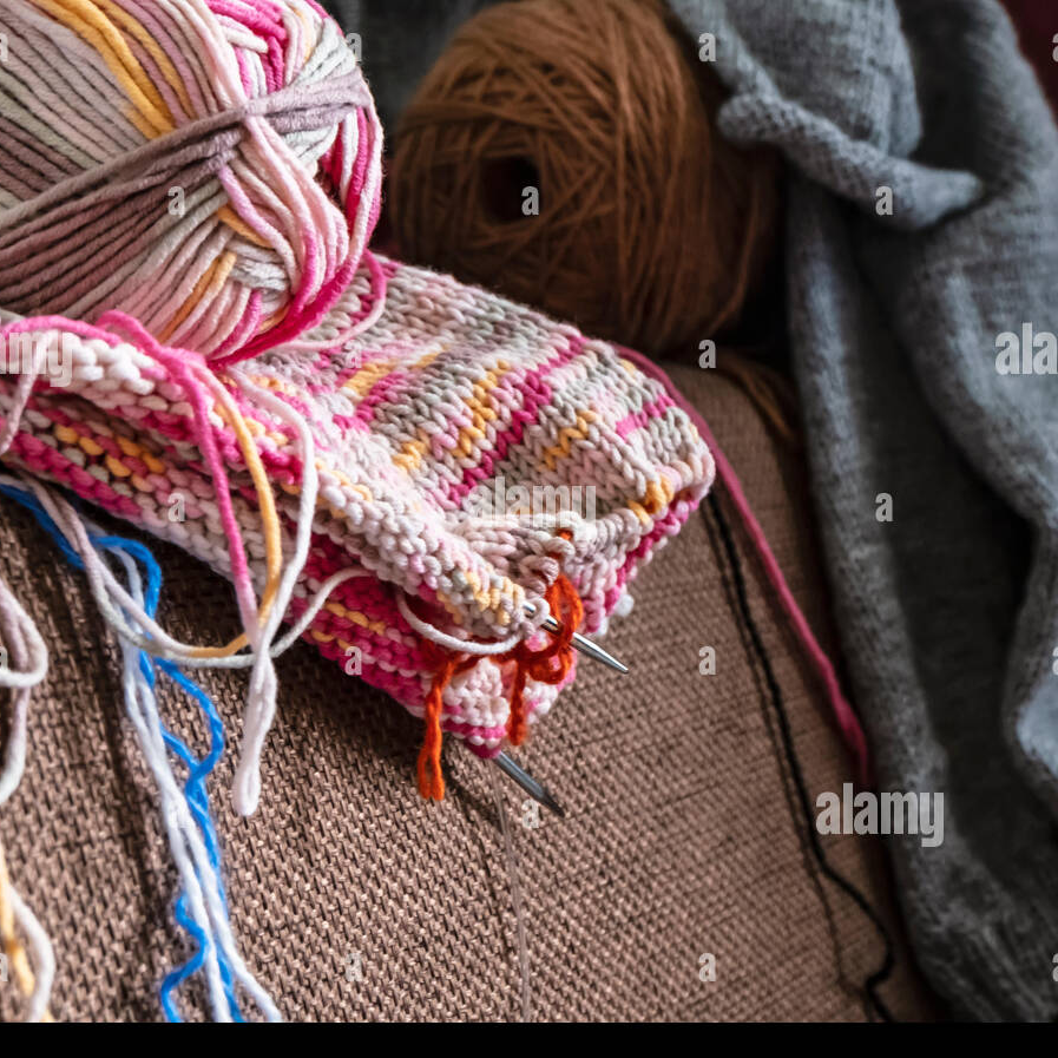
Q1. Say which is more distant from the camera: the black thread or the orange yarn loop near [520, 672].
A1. The black thread

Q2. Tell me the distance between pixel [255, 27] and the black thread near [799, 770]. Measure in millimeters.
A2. Approx. 252 millimeters

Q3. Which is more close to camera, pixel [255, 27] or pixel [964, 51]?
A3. Pixel [255, 27]

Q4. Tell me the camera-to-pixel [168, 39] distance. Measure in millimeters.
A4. Approx. 279 millimeters

